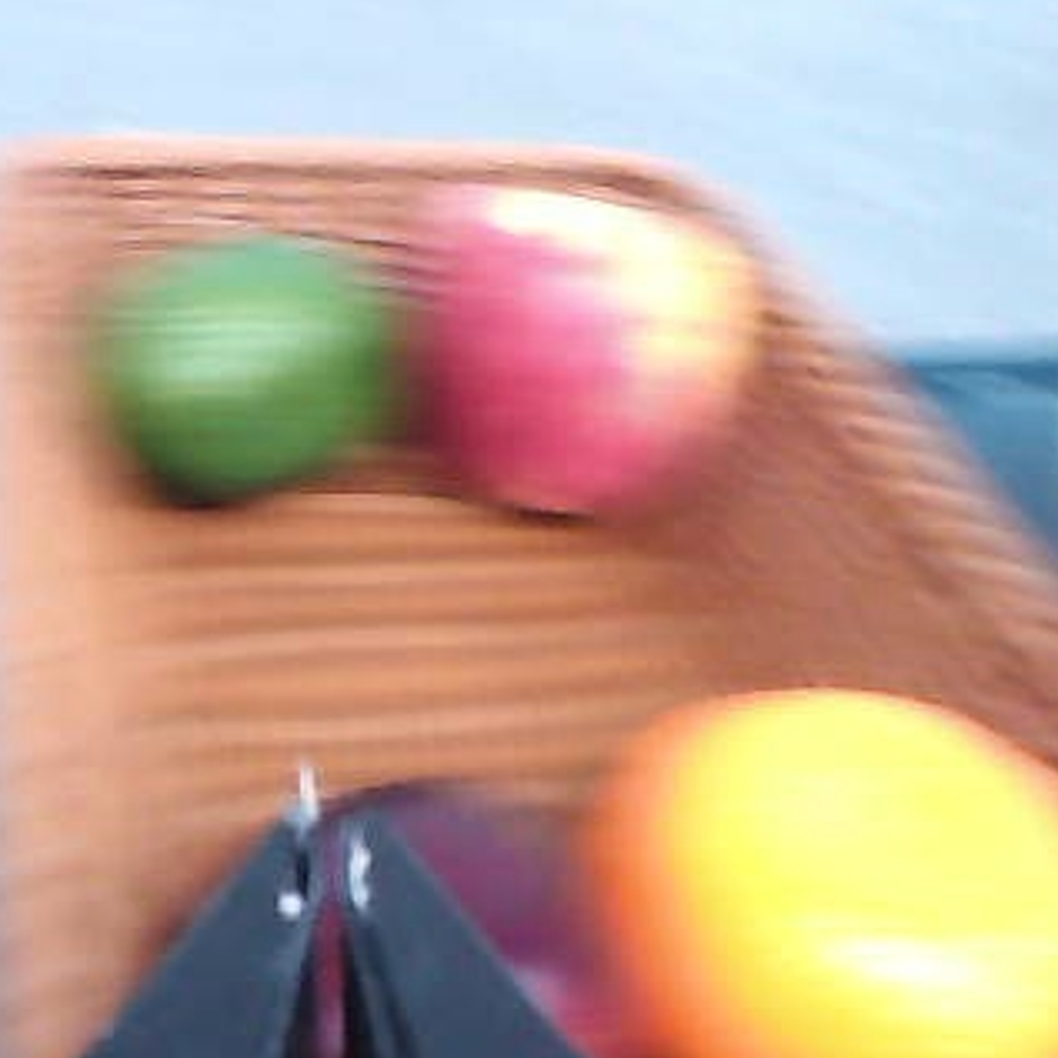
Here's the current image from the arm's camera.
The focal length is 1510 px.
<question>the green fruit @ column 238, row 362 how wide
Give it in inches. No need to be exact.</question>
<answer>around 3 inches</answer>
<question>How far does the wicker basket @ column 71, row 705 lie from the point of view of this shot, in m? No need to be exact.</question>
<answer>around 0.24 metres</answer>
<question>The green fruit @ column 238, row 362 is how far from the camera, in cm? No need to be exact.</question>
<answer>around 32 centimetres</answer>
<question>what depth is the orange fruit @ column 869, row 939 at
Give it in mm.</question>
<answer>around 213 millimetres</answer>
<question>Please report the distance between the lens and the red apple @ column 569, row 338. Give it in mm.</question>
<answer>around 325 millimetres</answer>
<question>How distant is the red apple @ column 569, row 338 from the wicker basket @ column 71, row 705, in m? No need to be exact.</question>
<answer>around 0.14 metres</answer>
